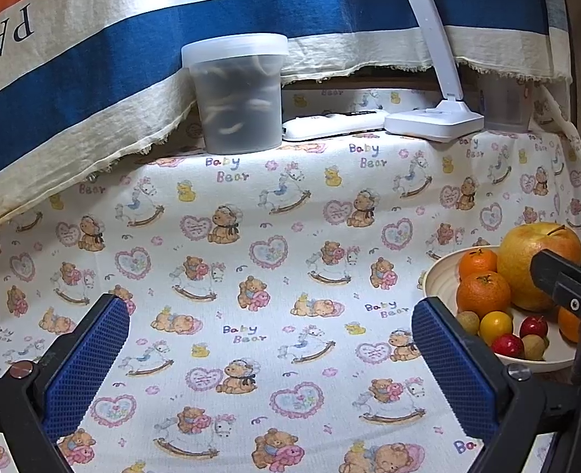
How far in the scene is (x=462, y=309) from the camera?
259 mm

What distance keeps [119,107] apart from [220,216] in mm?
131

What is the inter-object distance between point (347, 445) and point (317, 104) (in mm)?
365

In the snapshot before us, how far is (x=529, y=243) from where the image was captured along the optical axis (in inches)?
9.22

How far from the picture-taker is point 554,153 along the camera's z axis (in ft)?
1.17

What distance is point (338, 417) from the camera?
0.20m

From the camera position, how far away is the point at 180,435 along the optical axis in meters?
0.18

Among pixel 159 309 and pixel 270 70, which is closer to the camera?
pixel 270 70

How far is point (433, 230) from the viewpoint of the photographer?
344 mm

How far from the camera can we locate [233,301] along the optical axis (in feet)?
1.04

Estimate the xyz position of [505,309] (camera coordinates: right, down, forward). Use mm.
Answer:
(186, 67, 244)

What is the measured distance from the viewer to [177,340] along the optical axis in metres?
0.28

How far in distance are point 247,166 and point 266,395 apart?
0.617 ft

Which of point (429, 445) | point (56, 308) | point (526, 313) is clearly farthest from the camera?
point (56, 308)

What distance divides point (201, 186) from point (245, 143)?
0.06 meters

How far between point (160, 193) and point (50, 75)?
146 mm

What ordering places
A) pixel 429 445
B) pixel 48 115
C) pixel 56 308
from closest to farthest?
1. pixel 429 445
2. pixel 48 115
3. pixel 56 308

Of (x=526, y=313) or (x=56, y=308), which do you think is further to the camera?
(x=56, y=308)

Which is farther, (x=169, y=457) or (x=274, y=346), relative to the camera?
(x=274, y=346)

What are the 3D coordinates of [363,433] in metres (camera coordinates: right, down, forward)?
(0.047, 0.124, 0.182)

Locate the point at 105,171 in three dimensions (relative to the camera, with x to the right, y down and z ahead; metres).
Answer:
(-0.168, -0.056, 0.268)

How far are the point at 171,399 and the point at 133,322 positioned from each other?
0.11 metres

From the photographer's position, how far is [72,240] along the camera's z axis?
0.28 metres
